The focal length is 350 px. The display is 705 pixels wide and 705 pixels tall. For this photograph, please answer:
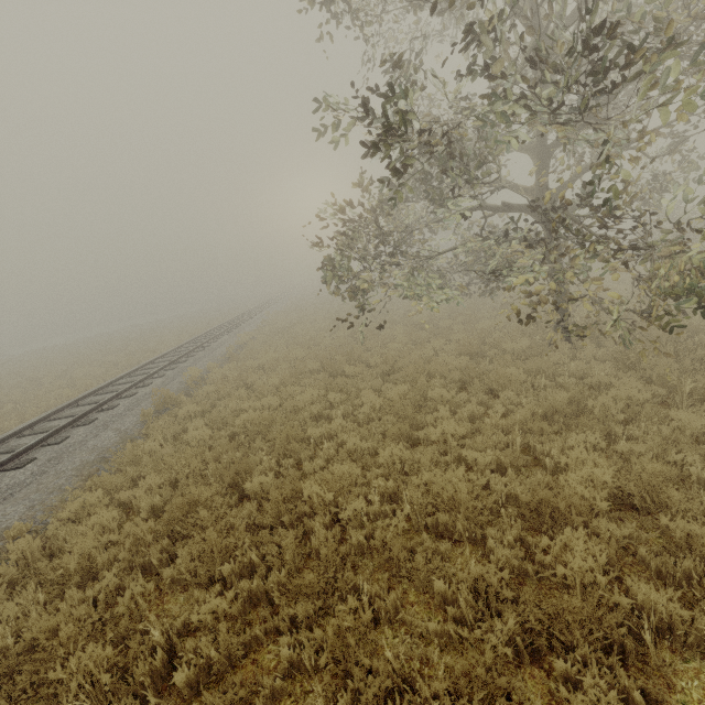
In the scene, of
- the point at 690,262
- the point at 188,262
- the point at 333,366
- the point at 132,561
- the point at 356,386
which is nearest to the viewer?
the point at 132,561

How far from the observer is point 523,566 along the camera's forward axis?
13.1 ft

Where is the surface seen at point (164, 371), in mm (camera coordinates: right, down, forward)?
(-7988, 820, 14992)

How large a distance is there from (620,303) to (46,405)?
18.8 metres

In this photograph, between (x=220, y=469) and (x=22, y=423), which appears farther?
(x=22, y=423)

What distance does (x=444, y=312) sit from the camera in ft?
59.6

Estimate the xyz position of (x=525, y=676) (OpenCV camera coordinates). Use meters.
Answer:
(1.52, 2.85, 3.09)

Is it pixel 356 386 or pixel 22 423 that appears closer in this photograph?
pixel 356 386

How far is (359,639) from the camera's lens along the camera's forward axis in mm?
3701

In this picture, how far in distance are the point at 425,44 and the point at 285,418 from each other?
9236mm

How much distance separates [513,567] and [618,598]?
3.46ft

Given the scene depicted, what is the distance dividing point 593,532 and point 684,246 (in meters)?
4.67

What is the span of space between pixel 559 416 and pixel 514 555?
11.5ft

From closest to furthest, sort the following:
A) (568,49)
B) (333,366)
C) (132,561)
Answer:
(568,49) < (132,561) < (333,366)

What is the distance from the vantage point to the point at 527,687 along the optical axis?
306 centimetres

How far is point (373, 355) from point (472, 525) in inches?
347

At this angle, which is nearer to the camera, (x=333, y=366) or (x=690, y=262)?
(x=690, y=262)

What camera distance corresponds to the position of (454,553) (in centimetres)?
452

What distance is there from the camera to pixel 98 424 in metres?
9.87

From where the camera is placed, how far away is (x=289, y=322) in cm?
2569

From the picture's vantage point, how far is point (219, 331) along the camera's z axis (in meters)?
24.6

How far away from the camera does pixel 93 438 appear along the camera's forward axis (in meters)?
9.20

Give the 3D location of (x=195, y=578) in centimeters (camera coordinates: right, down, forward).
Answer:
(-204, 294, 457)
